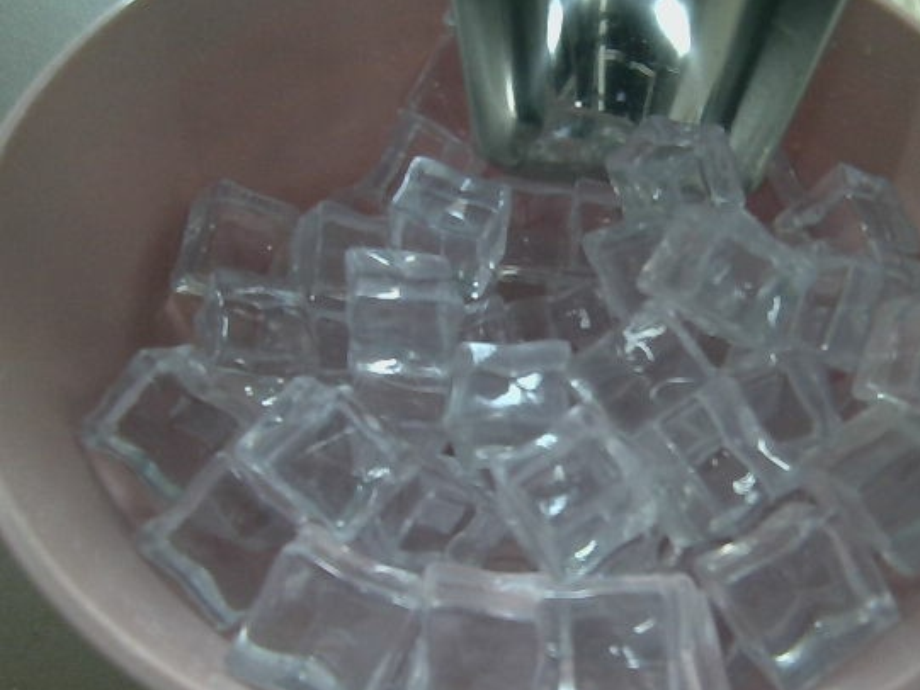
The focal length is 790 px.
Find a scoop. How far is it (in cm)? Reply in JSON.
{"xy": [572, 53], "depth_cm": 18.5}
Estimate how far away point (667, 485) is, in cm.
15.0
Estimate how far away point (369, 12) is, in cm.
20.7
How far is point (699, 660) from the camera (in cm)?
12.5
